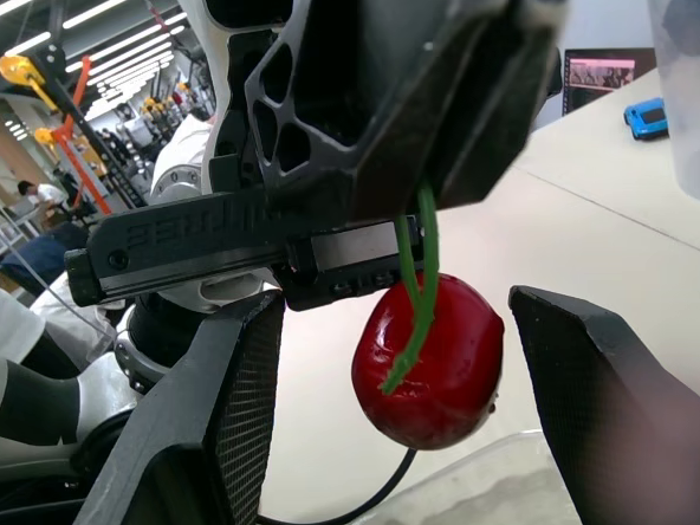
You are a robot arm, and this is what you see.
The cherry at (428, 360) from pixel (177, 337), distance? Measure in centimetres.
20.5 centimeters
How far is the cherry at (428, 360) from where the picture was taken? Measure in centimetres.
8.1 centimeters
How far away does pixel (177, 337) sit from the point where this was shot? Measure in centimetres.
25.4 centimeters
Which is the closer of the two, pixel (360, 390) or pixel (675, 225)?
pixel (360, 390)
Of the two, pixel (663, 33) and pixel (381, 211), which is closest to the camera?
pixel (381, 211)
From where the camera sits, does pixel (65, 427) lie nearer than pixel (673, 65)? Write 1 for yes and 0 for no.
1
